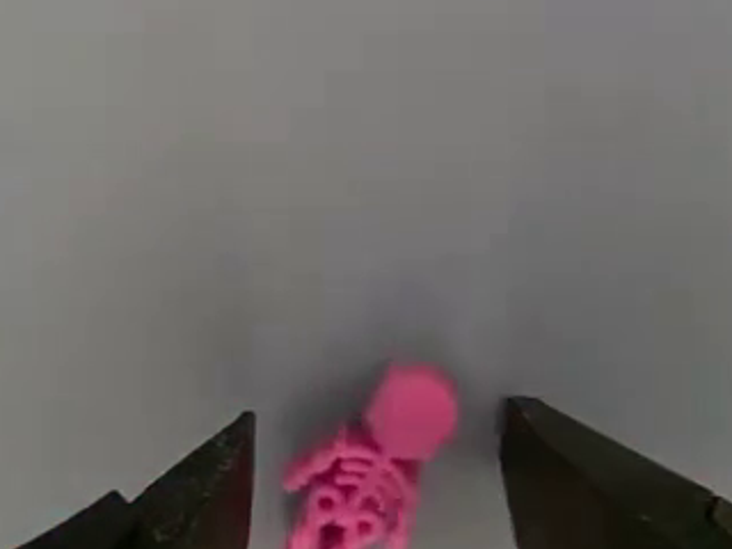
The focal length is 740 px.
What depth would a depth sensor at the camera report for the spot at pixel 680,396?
Somewhere near 115 mm.

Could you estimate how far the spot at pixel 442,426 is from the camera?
The spot at pixel 442,426 sits about 99 mm away.

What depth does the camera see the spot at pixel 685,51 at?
Estimated at 107 mm.

